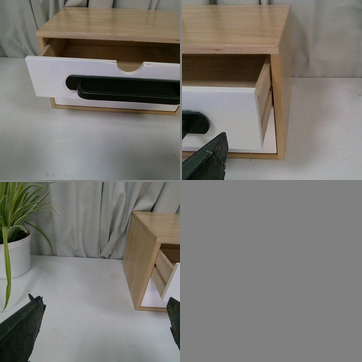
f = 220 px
To center on the drawer at (223, 114), the arm must translate left.
Moving straight along its axis, the tool tip reaches the level of the drawer at (223, 114) after 4.2 inches.
